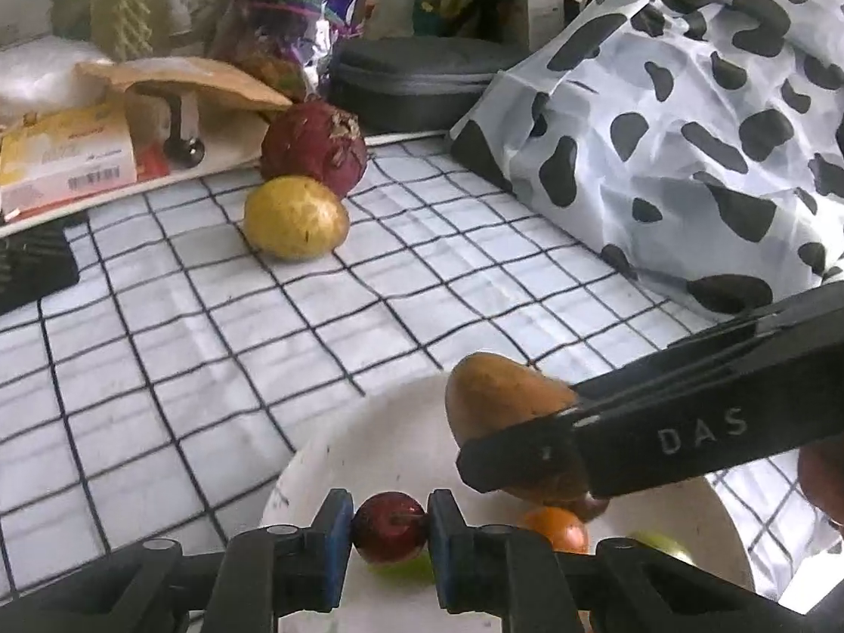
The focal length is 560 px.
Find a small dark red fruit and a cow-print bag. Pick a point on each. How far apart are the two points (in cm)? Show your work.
Small dark red fruit: at (389, 526), depth ≈ 13.5 cm
Cow-print bag: at (699, 121), depth ≈ 43.7 cm
Offset in the image plane ≈ 40.4 cm
Depth offset = 43.7 − 13.5 = 30.2 cm
Total distance = √(offset in the image plane² + depth offset²) = √(40.4² + 30.2²) = 50.4 cm
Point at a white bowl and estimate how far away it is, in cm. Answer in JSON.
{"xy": [366, 439], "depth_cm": 23.0}
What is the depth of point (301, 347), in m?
0.29
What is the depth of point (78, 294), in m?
0.30
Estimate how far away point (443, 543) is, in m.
0.11
